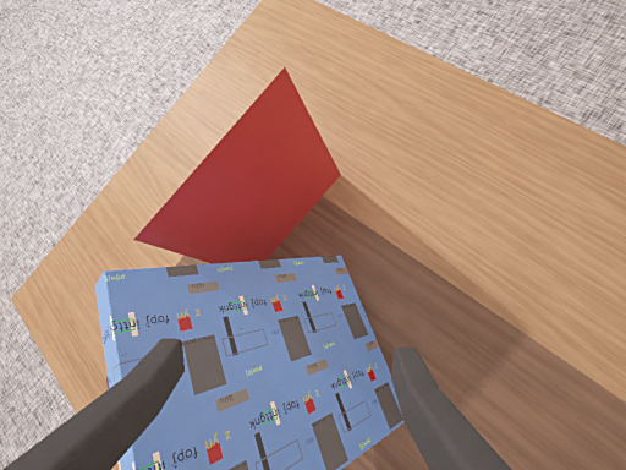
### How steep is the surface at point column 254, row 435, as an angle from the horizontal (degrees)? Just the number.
59

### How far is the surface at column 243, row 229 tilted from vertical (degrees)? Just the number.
0

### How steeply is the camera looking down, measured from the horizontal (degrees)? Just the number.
68

